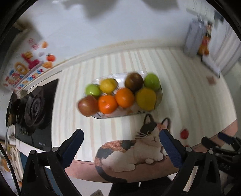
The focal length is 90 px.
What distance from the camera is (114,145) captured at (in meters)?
0.277

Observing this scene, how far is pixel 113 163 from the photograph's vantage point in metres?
0.254

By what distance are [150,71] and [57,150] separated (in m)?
0.387

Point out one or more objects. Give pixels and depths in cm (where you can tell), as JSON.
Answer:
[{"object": "glass bowl", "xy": [160, 96]}, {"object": "spray can", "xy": [192, 42]}, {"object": "cat mat", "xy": [132, 152], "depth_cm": 26.1}, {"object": "sauce bottle", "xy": [203, 44]}, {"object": "gas stove", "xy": [35, 108]}]

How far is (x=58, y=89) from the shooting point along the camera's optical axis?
0.406 metres

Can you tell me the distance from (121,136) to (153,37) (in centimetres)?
46.3

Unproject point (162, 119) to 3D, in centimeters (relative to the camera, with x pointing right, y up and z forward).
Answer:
(14.0, -5.6, 28.3)

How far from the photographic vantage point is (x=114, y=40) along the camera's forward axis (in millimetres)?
365

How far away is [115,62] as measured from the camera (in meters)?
0.402

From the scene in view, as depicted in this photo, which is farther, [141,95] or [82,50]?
[82,50]

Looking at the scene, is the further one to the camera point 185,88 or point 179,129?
point 185,88

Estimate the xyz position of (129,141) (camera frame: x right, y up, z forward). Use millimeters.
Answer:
(26, -125, 275)

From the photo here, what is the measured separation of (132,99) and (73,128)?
25.3 centimetres

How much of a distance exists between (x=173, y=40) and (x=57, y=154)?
58.8 cm

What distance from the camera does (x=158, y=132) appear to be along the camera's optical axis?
27.0 centimetres

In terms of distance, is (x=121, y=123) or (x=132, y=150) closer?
(x=132, y=150)

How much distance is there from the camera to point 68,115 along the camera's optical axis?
1.124 ft

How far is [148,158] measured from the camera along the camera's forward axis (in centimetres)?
24.5
